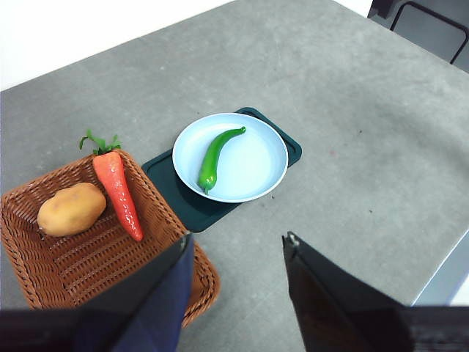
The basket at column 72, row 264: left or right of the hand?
Left, judging by the image.
